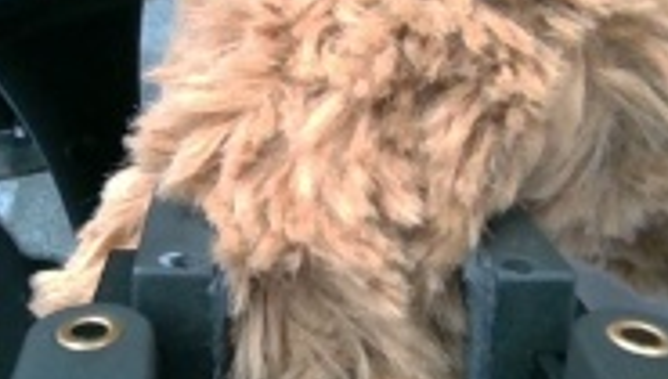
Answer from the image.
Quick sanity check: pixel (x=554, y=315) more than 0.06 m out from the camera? yes
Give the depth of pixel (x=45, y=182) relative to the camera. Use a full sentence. Measured from the camera, pixel (x=45, y=182) is 131.4 cm away.
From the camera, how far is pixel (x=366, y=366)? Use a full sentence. The estimated depth of pixel (x=366, y=366) from the camera is 8.6 cm.
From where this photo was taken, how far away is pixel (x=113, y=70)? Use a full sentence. The distance from the camera to pixel (x=113, y=70) is 43.4 cm.
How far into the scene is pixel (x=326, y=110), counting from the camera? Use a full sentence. Relative to the camera, pixel (x=326, y=110) sits at a depth of 8.6 cm.
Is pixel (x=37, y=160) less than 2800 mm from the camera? yes
